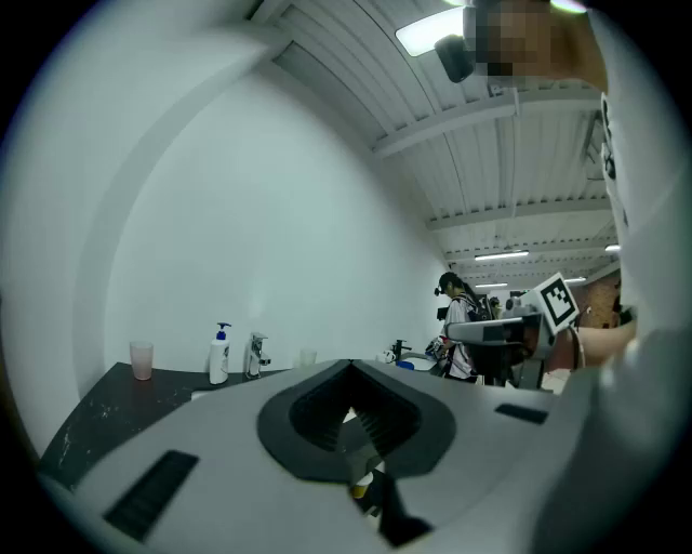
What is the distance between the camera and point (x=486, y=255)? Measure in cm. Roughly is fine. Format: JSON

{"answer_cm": 273}

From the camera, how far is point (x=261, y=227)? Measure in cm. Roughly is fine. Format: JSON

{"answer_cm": 66}

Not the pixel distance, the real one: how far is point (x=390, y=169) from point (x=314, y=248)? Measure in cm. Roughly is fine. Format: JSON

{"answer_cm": 158}

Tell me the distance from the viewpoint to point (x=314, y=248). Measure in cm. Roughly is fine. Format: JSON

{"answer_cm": 87}

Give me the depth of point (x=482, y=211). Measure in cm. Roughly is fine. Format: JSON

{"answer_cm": 212}

